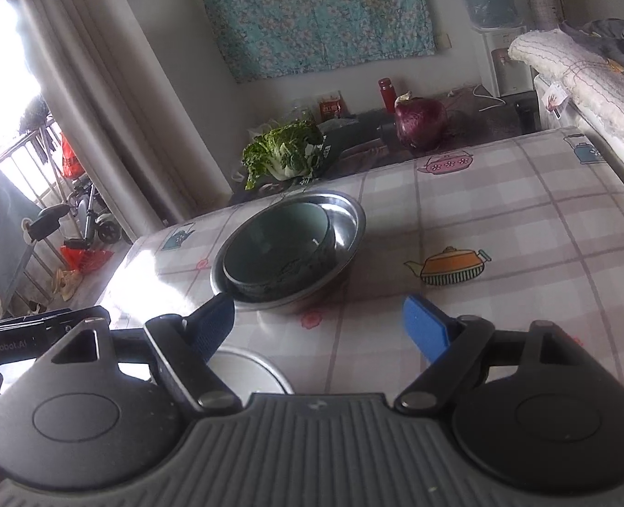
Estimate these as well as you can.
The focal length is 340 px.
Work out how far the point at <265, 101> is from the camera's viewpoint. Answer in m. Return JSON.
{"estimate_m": 1.98}
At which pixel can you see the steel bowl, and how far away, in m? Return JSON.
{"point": [350, 218], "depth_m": 0.32}
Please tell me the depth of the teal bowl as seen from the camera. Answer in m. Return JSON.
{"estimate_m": 0.35}
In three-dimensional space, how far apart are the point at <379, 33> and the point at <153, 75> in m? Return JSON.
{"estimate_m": 1.21}
